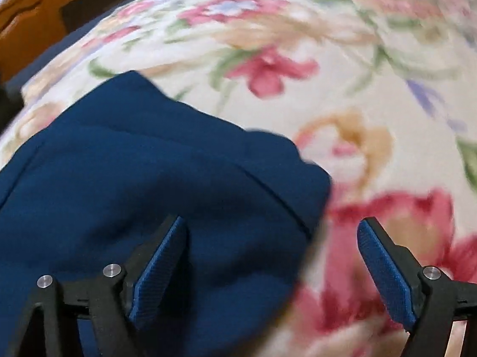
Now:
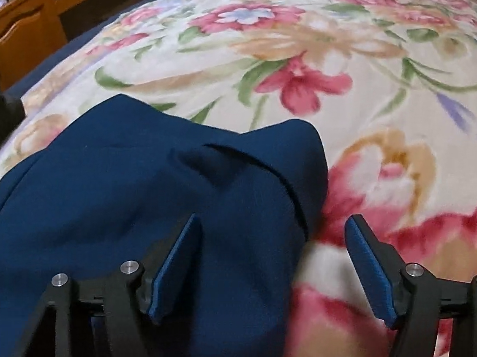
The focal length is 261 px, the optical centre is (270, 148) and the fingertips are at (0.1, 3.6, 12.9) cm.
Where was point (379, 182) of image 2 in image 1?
[330, 159]
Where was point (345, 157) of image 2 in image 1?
[302, 136]
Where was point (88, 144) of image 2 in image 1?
[87, 128]
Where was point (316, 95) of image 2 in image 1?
[282, 80]
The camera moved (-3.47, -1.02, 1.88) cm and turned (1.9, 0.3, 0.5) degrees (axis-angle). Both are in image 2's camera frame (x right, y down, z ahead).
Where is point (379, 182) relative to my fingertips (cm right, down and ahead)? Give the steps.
Same point in image 1: (330, 159)
Lens distortion: too large to triangulate
Depth ≈ 17.8 cm
Right of the camera ≈ 8.0 cm
Down from the camera ≈ 2.5 cm
From the fingertips = (right, down, depth) - fingertips = (8.0, 2.5, 17.8) - (0.1, 3.6, 12.9) = (7.9, -1.1, 4.9) cm
Is that point where the fingertips would close? no
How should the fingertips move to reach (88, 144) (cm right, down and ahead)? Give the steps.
Same point in image 1: (87, 128)
Lens distortion: too large to triangulate
Depth ≈ 17.3 cm
Right of the camera ≈ -14.7 cm
Down from the camera ≈ -0.3 cm
From the fingertips = (right, down, depth) - fingertips = (-14.7, -0.3, 17.3) - (0.1, 3.6, 12.9) = (-14.8, -3.9, 4.4) cm
Is that point where the fingertips would close? no
